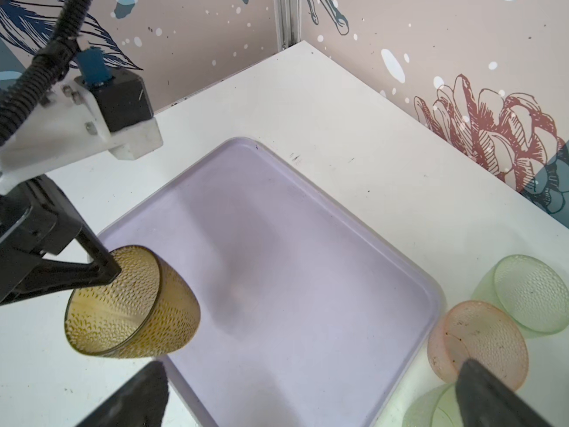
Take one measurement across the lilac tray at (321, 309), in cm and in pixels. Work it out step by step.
Actual size ~ 38.5 cm
Edges: (185, 171), (370, 425)
Apparent size = sqrt((370 - 185)**2 + (425 - 171)**2) = 314 px
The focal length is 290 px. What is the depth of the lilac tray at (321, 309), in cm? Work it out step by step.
Depth = focal length * actual size / apparent size = 290 * 38.5 / 314 = 35.6 cm
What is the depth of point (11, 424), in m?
0.291
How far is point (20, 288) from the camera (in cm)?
17.4
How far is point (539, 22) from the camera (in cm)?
34.2
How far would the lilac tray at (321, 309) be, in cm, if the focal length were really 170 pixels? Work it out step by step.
Depth = focal length * actual size / apparent size = 170 * 38.5 / 314 = 20.8 cm
